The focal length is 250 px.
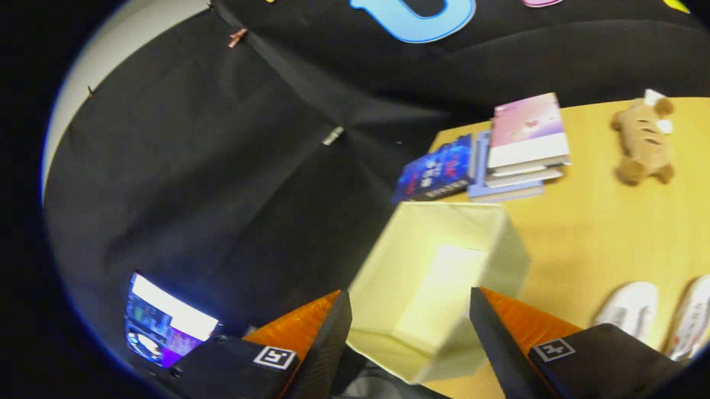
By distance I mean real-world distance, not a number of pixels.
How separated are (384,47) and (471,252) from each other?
2.320ft

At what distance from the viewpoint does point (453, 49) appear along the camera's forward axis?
53.6 centimetres

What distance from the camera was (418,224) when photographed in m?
0.440

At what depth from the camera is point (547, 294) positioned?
26.8 cm

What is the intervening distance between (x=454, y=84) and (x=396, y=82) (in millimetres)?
196

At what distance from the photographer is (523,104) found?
44.8 centimetres

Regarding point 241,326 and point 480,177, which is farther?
point 241,326

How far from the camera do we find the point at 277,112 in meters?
0.869

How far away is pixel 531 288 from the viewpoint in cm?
29.8

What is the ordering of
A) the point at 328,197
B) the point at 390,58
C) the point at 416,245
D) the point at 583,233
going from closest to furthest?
1. the point at 583,233
2. the point at 416,245
3. the point at 390,58
4. the point at 328,197

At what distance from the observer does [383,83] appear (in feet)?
2.545

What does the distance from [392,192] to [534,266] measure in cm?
75.0

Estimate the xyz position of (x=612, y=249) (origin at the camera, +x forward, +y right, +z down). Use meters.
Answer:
(0.213, 0.369, 0.093)

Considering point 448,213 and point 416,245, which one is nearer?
point 448,213

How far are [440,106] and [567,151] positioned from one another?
21.01 inches

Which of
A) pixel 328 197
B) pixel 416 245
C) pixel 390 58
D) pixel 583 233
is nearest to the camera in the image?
pixel 583 233

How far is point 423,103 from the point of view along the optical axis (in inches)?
30.39

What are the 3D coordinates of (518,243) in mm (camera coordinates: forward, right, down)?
(288, 223, 73)

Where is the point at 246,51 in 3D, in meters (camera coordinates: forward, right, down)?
(0.797, -0.500, -0.685)

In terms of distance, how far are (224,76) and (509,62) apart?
98.4 cm

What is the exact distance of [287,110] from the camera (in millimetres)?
886

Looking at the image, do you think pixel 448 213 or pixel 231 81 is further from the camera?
pixel 231 81

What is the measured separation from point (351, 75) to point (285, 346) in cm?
92.1
